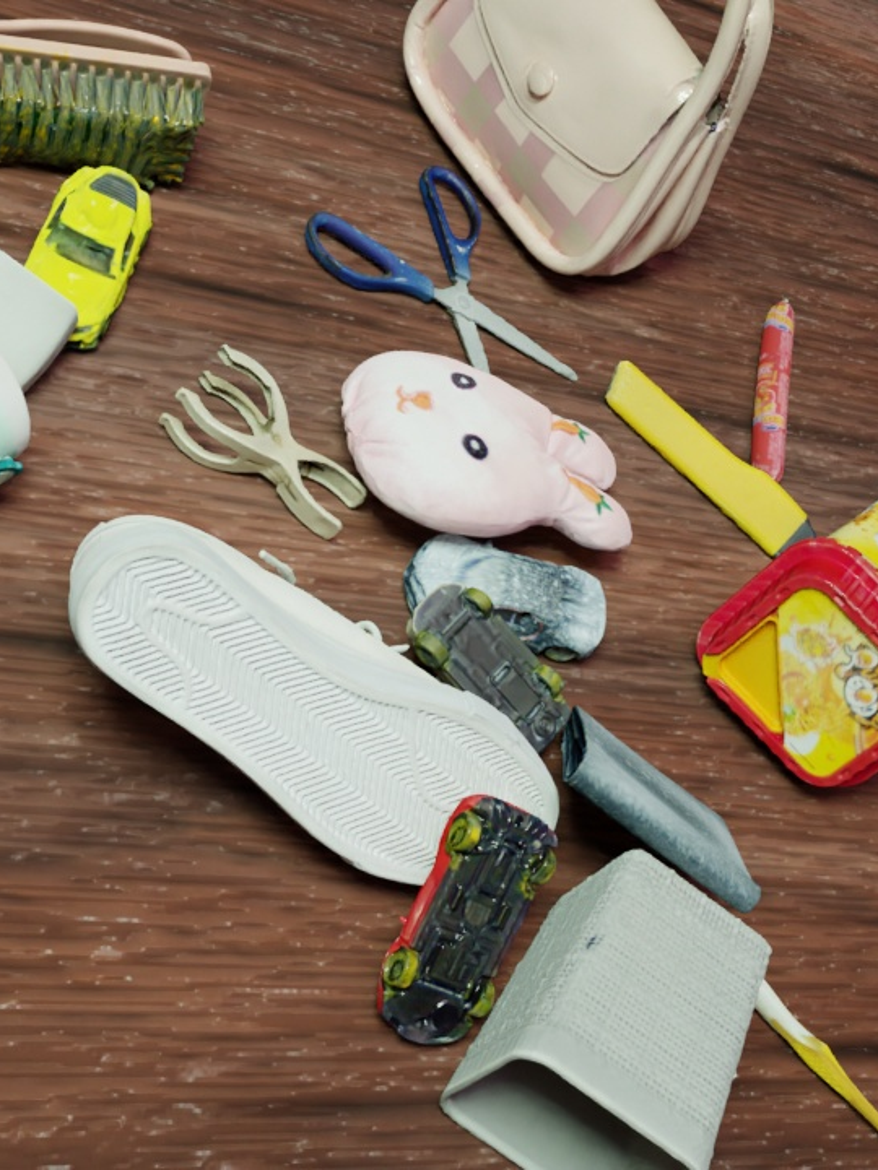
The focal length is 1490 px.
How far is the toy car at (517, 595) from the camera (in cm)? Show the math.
Edges: (411, 558), (605, 629)
True span ≈ 10.2 cm
Span in pixels = √((605 − 411)² + (629 − 558)²) = 207 px
Depth = focal length × true span ÷ span in pixels = 1490 × 10.2 ÷ 207 = 73.4 cm
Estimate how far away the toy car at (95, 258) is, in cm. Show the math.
Edges: (139, 184), (68, 341)
True span ≈ 8.3 cm
Span in pixels = √((139 − 68)² + (341 − 184)²) = 172 px
Depth = focal length × true span ÷ span in pixels = 1490 × 8.3 ÷ 172 = 71.9 cm
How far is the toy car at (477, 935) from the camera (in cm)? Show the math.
Edges: (517, 806), (411, 1042)
True span ≈ 10.9 cm
Span in pixels = √((517 − 411)² + (1042 − 806)²) = 259 px
Depth = focal length × true span ÷ span in pixels = 1490 × 10.9 ÷ 259 = 62.7 cm
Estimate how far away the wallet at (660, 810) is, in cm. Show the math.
Edges: (562, 740), (761, 894)
True span ≈ 11.5 cm
Span in pixels = √((761 − 562)² + (894 − 740)²) = 252 px
Depth = focal length × true span ÷ span in pixels = 1490 × 11.5 ÷ 252 = 68.0 cm
